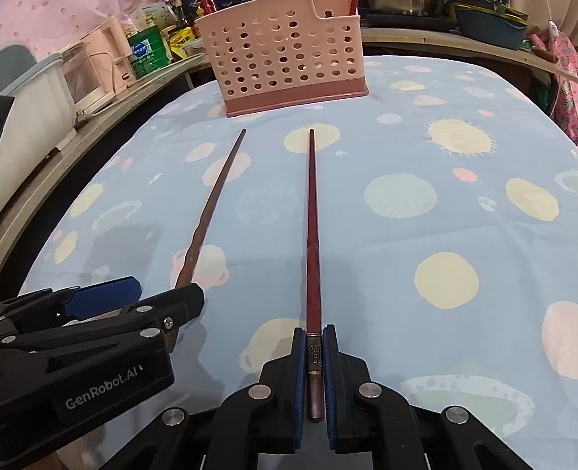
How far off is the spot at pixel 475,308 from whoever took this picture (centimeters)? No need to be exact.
11 centimeters

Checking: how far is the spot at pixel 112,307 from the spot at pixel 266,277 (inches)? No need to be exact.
4 inches

